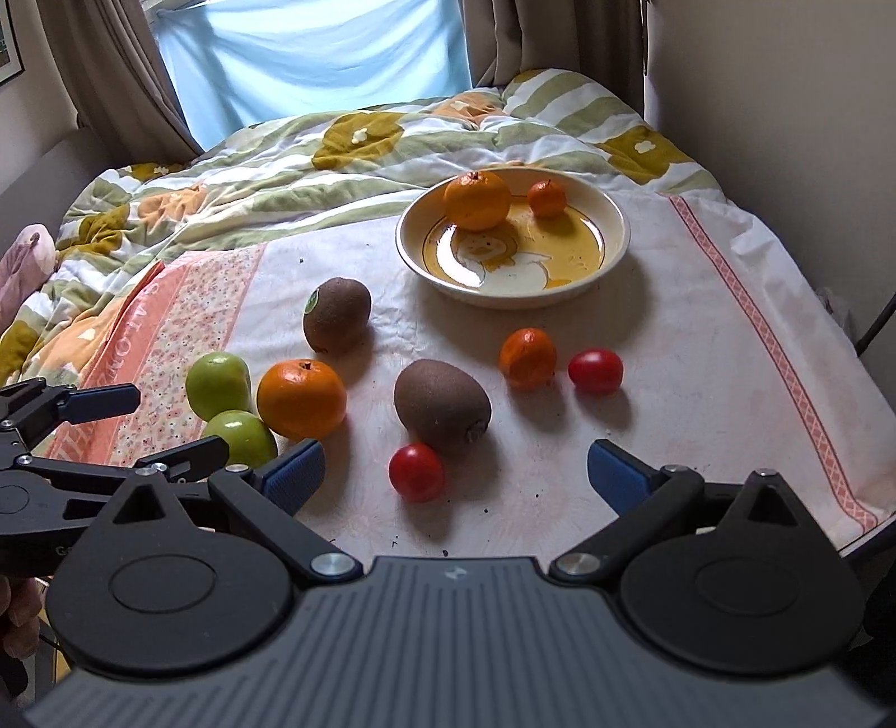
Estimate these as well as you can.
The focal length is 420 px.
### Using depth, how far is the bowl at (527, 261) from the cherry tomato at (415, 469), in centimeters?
roughly 20.1 cm

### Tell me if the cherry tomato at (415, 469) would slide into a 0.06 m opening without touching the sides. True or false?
true

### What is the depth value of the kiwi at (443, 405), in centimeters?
roughly 22.9 cm

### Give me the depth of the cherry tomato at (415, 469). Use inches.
roughly 8.5 in

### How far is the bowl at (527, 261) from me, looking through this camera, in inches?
roughly 13.4 in

